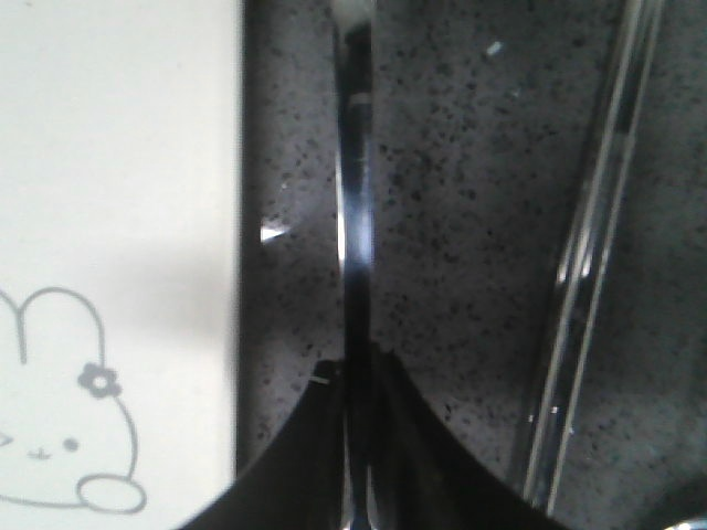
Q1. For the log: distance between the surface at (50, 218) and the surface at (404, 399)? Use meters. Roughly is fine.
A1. They're about 0.11 meters apart.

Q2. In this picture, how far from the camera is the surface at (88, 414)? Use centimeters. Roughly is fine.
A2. Roughly 16 centimeters.

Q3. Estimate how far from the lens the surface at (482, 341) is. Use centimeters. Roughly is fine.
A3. Somewhere near 15 centimeters.

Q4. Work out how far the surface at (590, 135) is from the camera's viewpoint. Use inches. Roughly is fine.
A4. Approximately 5 inches.

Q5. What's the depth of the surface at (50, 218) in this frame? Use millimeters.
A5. 145 millimeters, roughly.

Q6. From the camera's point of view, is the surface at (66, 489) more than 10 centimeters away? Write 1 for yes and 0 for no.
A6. 1

